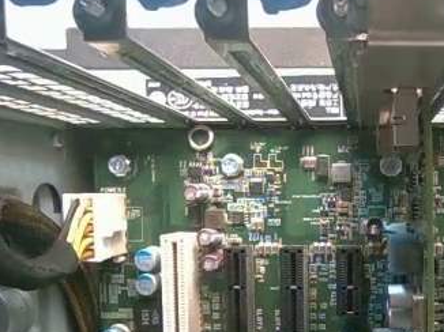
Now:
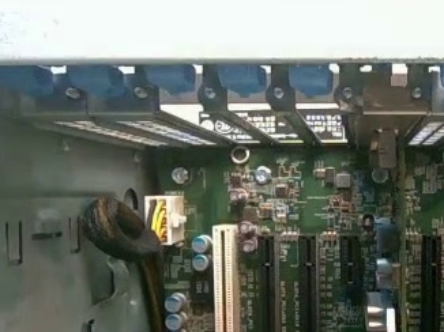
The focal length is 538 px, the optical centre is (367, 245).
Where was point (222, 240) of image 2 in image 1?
[174, 254]
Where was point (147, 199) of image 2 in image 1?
[67, 198]
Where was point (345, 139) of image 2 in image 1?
[343, 116]
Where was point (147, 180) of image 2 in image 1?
[76, 172]
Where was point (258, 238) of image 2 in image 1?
[224, 251]
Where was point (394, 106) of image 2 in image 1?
[423, 33]
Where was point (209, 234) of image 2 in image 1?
[157, 246]
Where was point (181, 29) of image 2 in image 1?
out of view
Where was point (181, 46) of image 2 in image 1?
out of view
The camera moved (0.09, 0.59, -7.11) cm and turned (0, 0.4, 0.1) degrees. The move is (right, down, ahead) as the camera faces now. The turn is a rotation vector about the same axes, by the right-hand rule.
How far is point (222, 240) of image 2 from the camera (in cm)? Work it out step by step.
In image 1: (174, 254)
Lens distortion: small
With the camera's turn undone = (174, 254) rotated by (0, -0.4, -0.1) degrees = (170, 254)
Disparity in x = 170 - 222 = -52 px
Pixels from centre = 170 - 367 = -197 px
Depth = (focal length * move right - pixels from centre * move ahead) / disparity = (538 * 0.09 - (-197) * (-7.11)) / (-52) = (48.42 - 1400.67) / (-52) = -1352.25 / (-52) = 26.0 cm
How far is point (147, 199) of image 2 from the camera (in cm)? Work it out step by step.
In image 1: (67, 198)
Lens distortion: small
With the camera's turn undone = (67, 198) rotated by (0, -0.4, -0.1) degrees = (62, 198)
Disparity in x = 62 - 147 = -85 px
Pixels from centre = 62 - 367 = -305 px
Depth = (focal length * move right - pixels from centre * move ahead) / disparity = (538 * 0.09 - (-305) * (-7.11)) / (-85) = (48.42 - 2168.55) / (-85) = -2120.13 / (-85) = 24.9 cm
